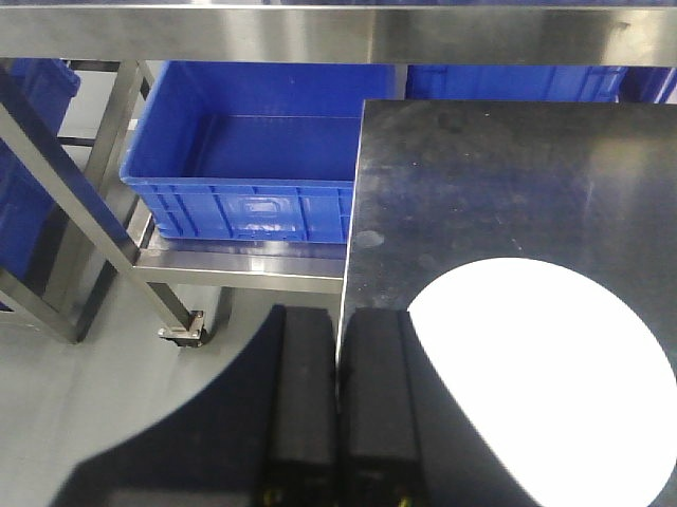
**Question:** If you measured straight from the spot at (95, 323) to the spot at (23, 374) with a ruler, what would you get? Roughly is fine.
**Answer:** 196 mm

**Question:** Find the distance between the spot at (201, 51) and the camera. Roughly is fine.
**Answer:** 489 mm

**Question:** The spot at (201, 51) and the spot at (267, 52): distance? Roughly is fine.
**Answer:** 62 mm

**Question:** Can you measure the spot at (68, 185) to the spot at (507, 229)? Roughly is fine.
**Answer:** 573 mm

